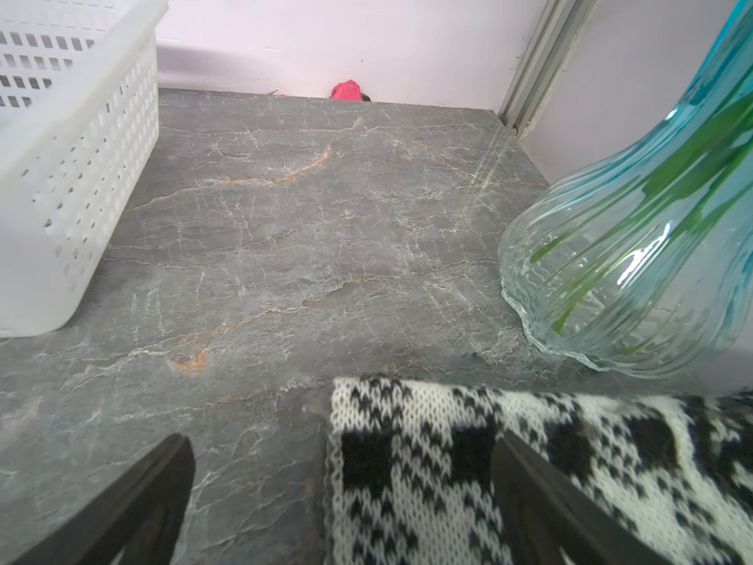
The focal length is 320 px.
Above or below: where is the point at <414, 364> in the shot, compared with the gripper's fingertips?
above
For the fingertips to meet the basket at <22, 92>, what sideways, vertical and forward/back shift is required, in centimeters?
left: 26.2 centimeters, up: 9.8 centimeters, forward: 23.1 centimeters
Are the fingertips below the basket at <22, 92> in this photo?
yes
